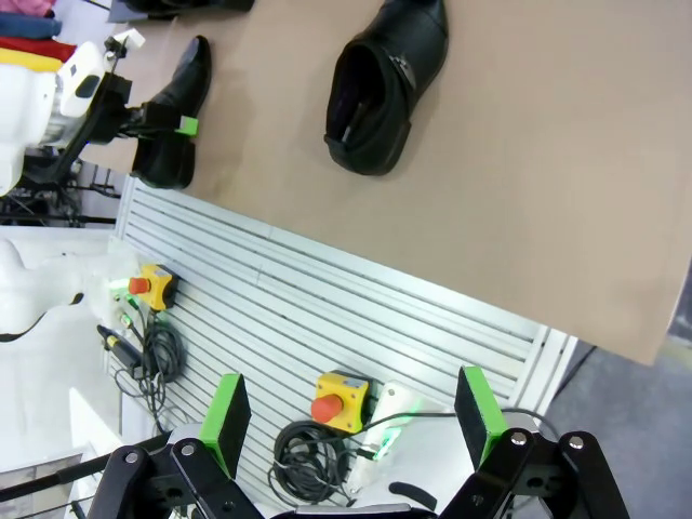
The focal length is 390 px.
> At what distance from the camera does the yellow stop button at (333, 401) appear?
0.558 metres
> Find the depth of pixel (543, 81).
0.360 metres
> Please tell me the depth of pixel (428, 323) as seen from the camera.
0.571 metres
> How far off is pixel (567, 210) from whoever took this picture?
0.361 metres
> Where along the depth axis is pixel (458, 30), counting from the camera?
0.398 metres
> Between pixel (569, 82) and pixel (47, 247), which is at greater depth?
Pixel (47, 247)
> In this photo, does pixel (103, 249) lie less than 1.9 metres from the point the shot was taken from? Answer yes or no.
Yes
